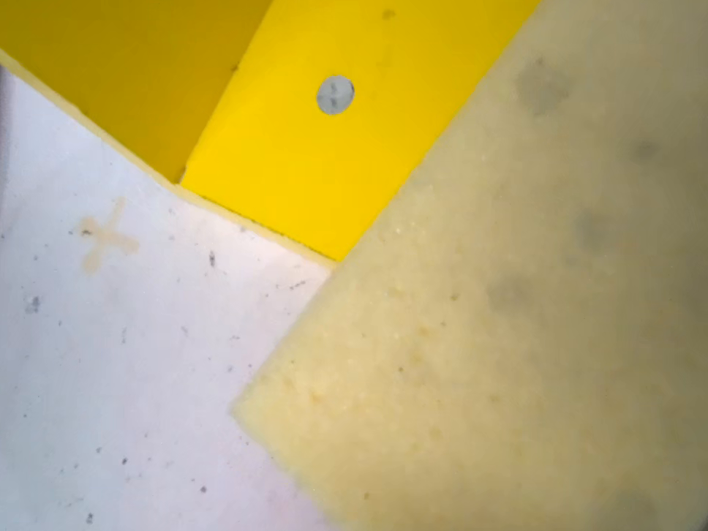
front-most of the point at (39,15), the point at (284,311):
The point at (39,15).
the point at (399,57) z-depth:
11.0 cm.
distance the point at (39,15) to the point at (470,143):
7.4 cm.
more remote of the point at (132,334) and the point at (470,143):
The point at (132,334).
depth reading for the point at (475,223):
8.9 cm.
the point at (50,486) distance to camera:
13.9 cm.
